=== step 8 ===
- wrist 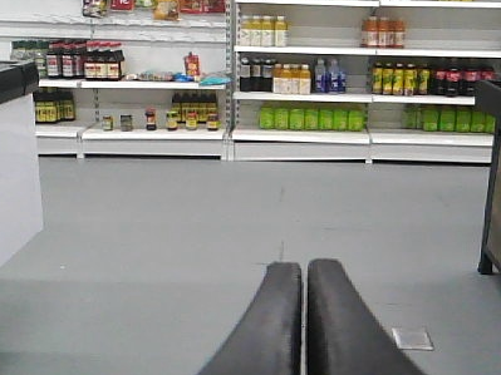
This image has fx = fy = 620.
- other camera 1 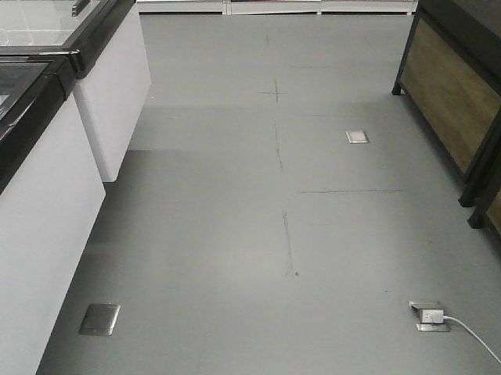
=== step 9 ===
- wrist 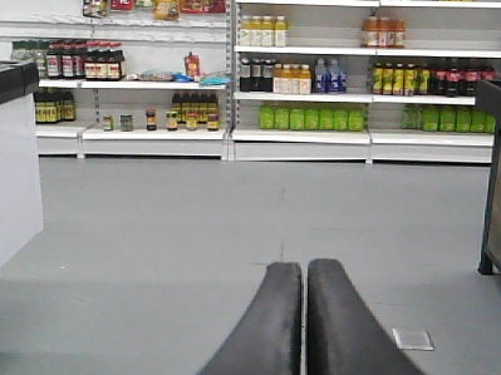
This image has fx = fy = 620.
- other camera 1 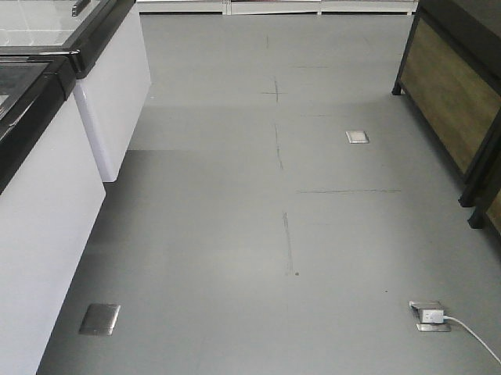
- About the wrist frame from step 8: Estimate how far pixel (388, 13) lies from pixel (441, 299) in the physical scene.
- 230 cm
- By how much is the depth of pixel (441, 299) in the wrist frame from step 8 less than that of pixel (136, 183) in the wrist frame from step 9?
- 131 cm
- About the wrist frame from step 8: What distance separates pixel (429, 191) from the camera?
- 332 cm
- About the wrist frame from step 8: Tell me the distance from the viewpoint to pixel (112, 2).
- 403 cm
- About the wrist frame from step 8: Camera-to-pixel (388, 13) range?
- 389 cm
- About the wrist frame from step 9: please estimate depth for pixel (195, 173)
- 366 cm
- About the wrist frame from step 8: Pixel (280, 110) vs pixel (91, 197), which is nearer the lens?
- pixel (91, 197)
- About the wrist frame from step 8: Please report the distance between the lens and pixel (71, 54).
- 392 cm
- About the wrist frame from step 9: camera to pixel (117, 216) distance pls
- 299 cm
